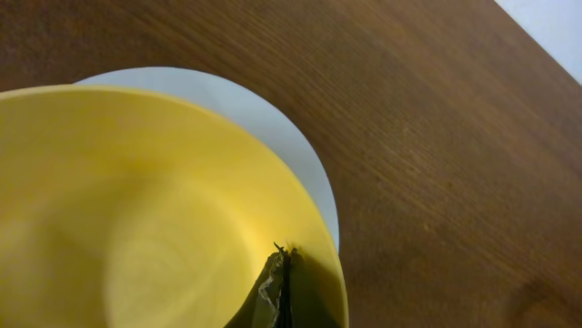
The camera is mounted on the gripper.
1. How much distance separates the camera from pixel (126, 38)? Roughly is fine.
6in
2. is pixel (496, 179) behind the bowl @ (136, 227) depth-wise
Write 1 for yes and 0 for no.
1
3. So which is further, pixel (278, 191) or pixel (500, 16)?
pixel (500, 16)
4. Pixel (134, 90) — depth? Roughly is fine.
3in
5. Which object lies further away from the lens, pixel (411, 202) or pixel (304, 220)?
pixel (411, 202)
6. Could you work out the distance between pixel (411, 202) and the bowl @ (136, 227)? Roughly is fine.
7in
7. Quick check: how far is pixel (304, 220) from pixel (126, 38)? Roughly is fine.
6in
